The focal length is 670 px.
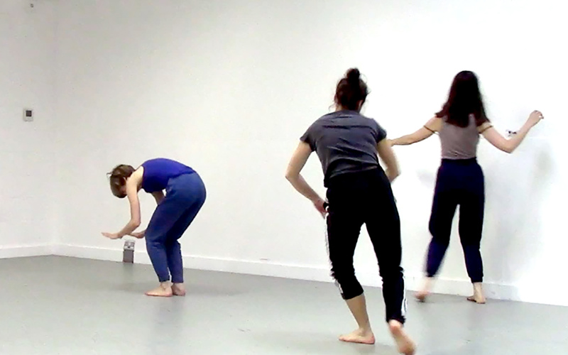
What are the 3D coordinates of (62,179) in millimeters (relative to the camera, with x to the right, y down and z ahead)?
(-2029, 16, 6172)

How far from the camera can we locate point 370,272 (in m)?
4.63

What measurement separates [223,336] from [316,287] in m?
1.68

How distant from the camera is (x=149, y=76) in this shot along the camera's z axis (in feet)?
18.7

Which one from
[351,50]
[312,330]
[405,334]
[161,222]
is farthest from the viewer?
[351,50]

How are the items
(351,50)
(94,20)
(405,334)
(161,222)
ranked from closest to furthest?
(405,334), (161,222), (351,50), (94,20)

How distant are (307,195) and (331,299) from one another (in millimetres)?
1398

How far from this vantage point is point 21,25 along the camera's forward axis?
5.92 m

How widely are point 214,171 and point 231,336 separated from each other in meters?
2.55

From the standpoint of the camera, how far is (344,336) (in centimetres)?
289

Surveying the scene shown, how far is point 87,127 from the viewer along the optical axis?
603 centimetres

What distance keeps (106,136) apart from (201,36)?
4.23 ft

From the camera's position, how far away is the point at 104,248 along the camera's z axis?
19.3 feet

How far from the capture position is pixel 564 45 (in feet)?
13.2

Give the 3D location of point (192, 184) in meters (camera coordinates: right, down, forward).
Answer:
(-0.54, 0.04, 3.98)

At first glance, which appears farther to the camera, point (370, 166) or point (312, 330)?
point (312, 330)

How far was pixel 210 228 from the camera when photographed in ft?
17.6

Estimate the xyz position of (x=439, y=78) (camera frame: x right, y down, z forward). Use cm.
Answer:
(102, -65, 441)

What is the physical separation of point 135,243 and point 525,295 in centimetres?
317

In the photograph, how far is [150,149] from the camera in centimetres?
567

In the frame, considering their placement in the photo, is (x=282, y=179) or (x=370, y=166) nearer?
(x=370, y=166)

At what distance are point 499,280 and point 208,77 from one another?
2707mm

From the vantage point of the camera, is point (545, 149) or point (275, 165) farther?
point (275, 165)
